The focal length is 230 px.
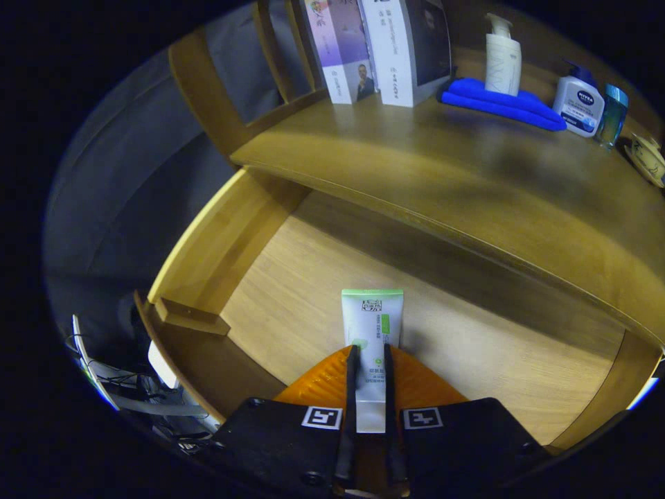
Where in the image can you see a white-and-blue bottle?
[578, 104]

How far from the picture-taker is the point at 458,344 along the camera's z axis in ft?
0.527

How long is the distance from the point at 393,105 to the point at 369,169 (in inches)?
5.00

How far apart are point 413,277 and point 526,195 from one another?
13.7 cm

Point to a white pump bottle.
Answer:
[502, 59]

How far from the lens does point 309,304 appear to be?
0.225 m

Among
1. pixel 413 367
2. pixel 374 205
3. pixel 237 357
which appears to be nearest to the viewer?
pixel 413 367

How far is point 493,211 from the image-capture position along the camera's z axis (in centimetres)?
9.4

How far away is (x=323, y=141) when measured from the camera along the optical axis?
0.171 m

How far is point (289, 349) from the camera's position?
0.206m

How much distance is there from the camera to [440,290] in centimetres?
19.1

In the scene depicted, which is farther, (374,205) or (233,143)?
(233,143)

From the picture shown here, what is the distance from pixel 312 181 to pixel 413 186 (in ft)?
0.221

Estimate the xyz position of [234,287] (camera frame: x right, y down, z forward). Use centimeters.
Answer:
(-12.3, 5.1, 26.0)

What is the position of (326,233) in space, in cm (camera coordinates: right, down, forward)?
(-0.7, -2.1, 26.3)

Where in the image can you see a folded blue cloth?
(502, 104)

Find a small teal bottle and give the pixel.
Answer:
(613, 114)

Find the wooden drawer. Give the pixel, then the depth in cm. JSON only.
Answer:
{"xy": [218, 235], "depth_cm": 21.4}

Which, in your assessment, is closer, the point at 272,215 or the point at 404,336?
the point at 404,336

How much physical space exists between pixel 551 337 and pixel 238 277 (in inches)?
13.96

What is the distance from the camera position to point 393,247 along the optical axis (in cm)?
22.9

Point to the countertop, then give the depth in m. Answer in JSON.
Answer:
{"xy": [481, 187], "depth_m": 0.104}

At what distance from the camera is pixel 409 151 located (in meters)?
0.136
